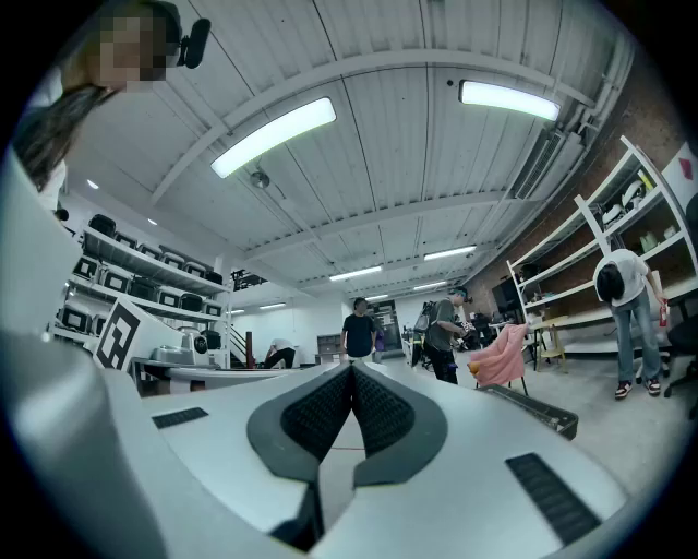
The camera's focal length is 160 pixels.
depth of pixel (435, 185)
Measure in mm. 2084 millimetres
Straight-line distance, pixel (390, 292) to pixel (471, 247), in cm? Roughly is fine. 277 centimetres
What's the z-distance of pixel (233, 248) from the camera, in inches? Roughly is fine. 110 inches
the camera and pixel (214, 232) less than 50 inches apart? no
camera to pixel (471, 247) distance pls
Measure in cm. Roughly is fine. 317 centimetres
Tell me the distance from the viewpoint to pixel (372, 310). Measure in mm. 5407 millimetres
